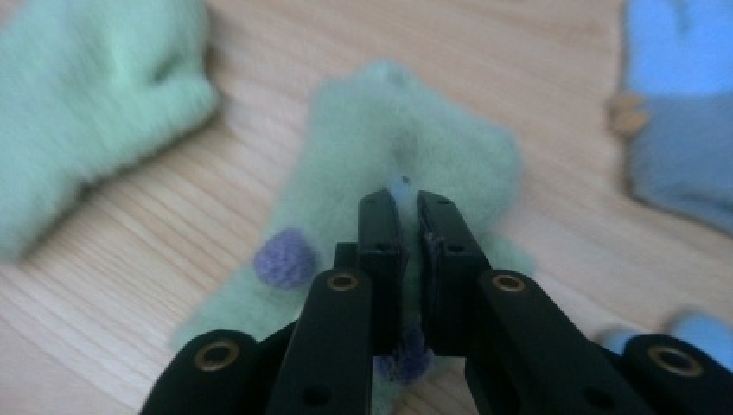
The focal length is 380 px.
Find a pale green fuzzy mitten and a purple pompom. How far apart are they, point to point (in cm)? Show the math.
Pale green fuzzy mitten: pixel (108, 90), depth ≈ 12.3 cm
Purple pompom: pixel (286, 255), depth ≈ 8.9 cm
Offset in the image plane ≈ 8.3 cm
Depth offset = 12.3 − 8.9 = 3.4 cm
Total distance = √(offset in the image plane² + depth offset²) = √(8.3² + 3.4²) = 9.0 cm
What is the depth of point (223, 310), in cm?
11.3
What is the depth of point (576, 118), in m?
0.15
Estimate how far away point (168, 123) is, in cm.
12.4
